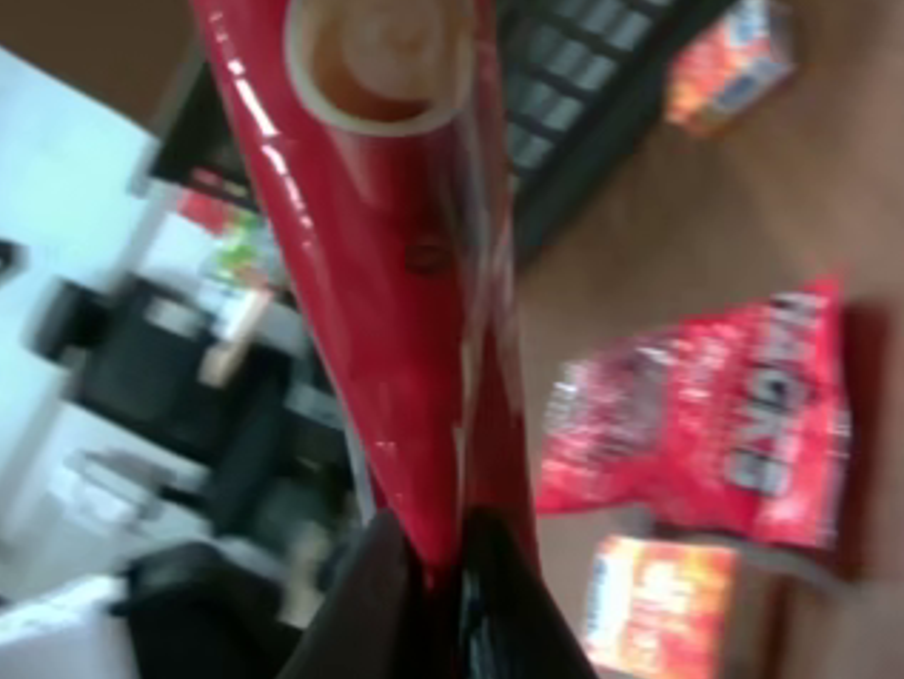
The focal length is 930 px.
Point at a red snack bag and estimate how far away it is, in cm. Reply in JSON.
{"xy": [731, 463], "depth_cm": 35.1}
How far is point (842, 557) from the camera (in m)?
0.322
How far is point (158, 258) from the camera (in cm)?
281.5
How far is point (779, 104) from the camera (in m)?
0.493
